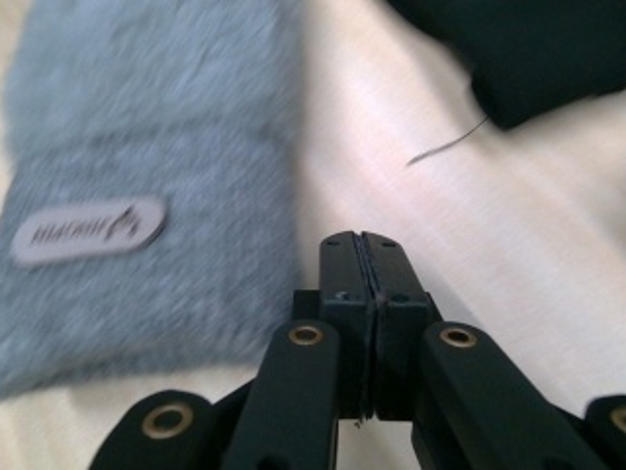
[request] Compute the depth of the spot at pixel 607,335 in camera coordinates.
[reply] 111 millimetres
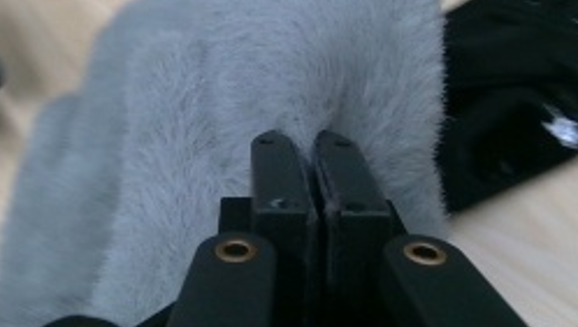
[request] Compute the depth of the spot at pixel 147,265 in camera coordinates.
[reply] 131 millimetres
